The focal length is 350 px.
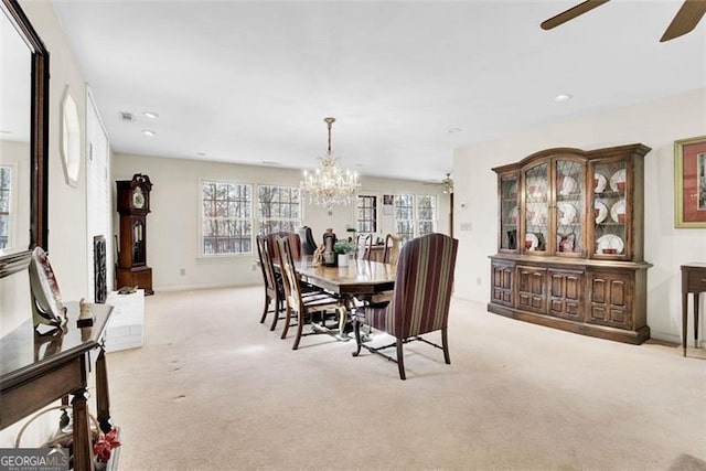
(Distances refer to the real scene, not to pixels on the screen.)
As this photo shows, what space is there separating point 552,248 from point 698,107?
72.2 inches

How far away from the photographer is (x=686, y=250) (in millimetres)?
3367

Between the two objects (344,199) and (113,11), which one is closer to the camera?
(113,11)

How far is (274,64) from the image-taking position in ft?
9.05

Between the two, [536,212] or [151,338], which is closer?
[151,338]

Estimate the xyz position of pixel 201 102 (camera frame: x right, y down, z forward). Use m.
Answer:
(-1.57, -1.38, 3.59)

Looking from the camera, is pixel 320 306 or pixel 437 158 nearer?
pixel 320 306

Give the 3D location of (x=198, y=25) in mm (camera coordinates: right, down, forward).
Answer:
(-1004, -1358, 2240)

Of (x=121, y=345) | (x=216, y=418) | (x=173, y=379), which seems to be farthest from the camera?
(x=121, y=345)

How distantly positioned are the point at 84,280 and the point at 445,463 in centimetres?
317

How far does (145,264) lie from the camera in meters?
6.01

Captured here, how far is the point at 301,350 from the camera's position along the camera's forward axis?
326 centimetres

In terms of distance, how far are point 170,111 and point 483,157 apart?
13.9ft

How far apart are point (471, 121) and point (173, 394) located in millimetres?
4125

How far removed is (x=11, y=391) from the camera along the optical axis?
0.89 m

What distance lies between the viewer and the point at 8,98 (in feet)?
4.20

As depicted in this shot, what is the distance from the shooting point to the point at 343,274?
3.26 meters

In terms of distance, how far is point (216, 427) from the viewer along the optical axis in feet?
6.56

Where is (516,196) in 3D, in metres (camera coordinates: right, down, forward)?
(2.11, -0.50, 4.46)

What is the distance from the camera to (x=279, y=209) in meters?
7.59

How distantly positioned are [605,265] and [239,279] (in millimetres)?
6136

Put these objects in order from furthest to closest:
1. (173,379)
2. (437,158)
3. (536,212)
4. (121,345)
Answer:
(437,158), (536,212), (121,345), (173,379)

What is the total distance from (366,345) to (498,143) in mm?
3536
